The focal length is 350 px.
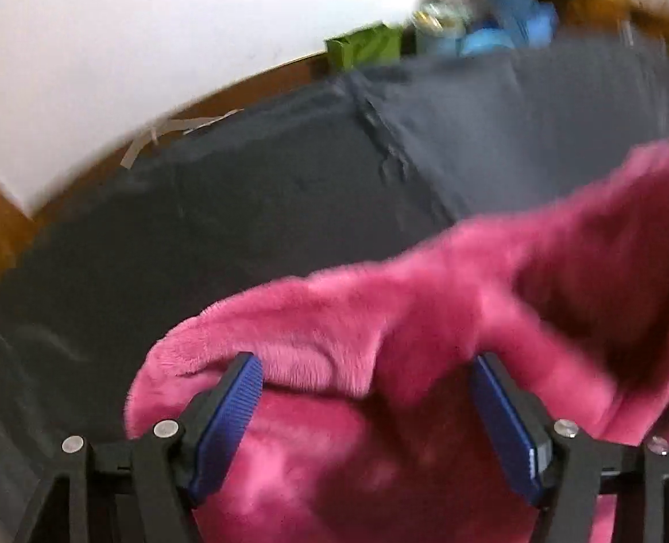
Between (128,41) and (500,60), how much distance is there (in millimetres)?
1203

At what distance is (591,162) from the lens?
0.662 feet

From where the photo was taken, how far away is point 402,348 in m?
0.12

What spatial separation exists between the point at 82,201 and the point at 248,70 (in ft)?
3.99

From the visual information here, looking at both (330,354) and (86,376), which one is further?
(86,376)

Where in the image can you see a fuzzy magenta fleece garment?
(430,310)

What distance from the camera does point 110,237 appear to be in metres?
0.21

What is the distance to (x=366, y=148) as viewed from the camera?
21.8 centimetres

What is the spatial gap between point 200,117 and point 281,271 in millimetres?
1349

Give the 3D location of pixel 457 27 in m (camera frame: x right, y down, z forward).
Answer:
(0.475, -0.995, 1.115)

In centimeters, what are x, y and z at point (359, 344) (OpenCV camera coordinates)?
(0.8, 2.5, 11.8)

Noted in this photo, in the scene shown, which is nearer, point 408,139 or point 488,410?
point 488,410

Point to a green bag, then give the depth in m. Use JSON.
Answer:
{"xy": [362, 43], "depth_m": 1.142}

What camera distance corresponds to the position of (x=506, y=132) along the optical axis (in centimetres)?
21.7

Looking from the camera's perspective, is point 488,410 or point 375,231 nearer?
point 488,410

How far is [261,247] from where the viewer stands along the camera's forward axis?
19.5cm

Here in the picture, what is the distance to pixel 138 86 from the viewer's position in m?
1.02

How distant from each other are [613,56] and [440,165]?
351 mm

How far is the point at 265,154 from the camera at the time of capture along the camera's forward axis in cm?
22.3
